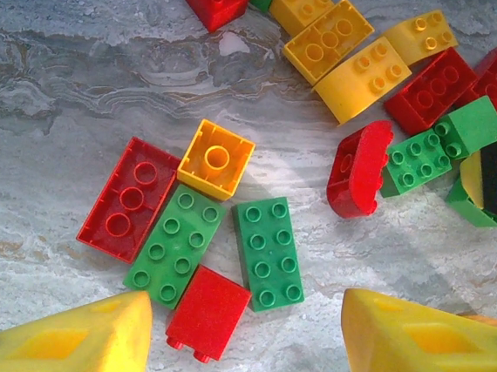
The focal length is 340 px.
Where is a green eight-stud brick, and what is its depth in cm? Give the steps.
Location: (268, 252)
Edges: (258, 200), (277, 307)
Size in the image = √((277 - 258)² + (307 - 200)²) = 109 px
Physical size ≈ 6.3 cm
Distance from the camera = focal length · physical size / size in the image = 340 · 6.3 / 109 = 19.7 cm
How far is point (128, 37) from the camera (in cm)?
22.6
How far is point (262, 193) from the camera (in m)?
0.227
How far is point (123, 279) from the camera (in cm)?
20.1
